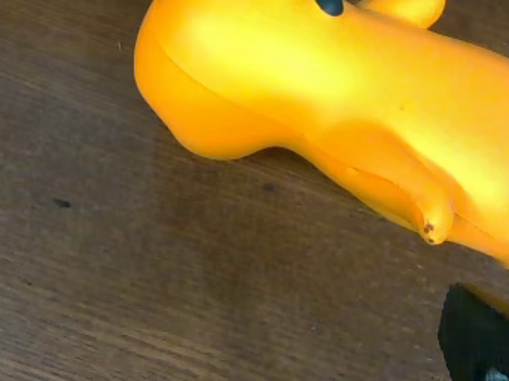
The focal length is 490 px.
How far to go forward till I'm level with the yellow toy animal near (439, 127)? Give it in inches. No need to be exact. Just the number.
2

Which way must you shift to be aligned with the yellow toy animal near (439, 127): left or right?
right

